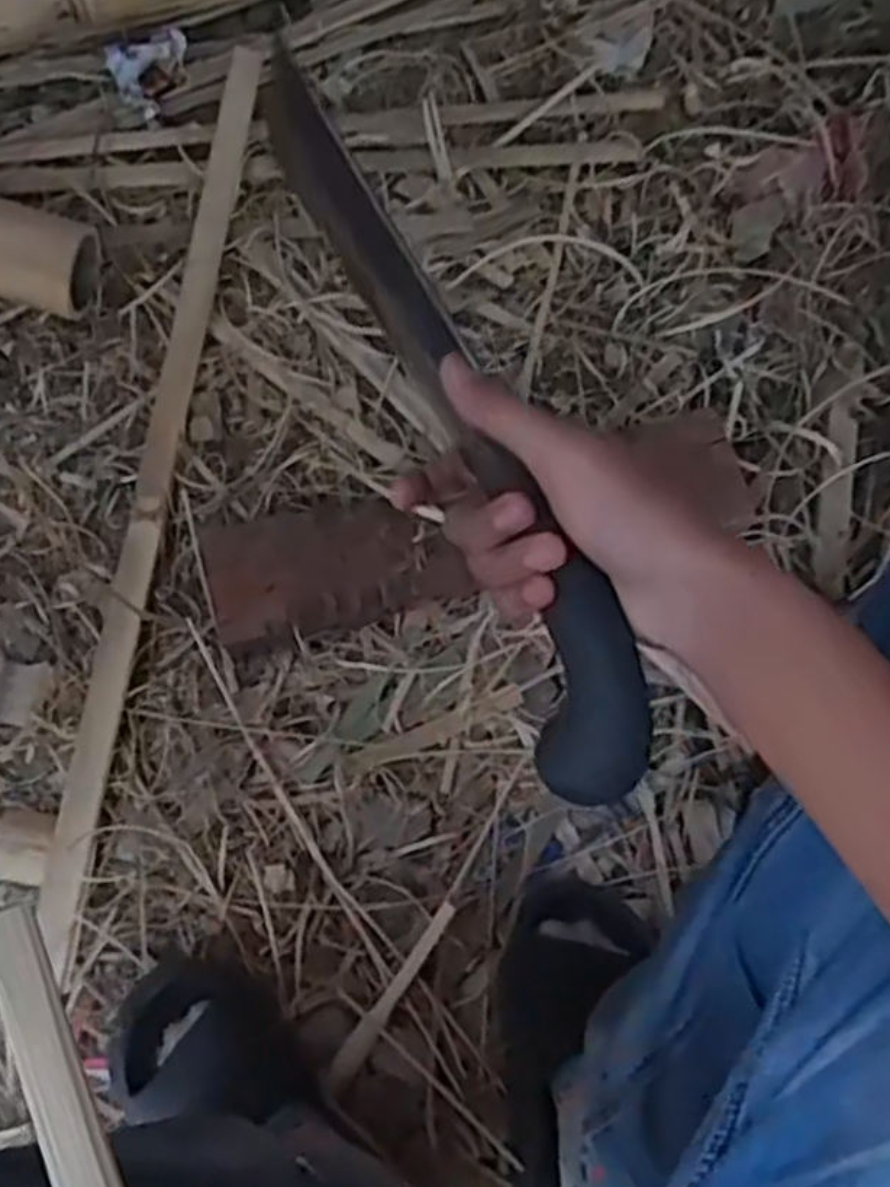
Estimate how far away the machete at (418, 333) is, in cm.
45.1
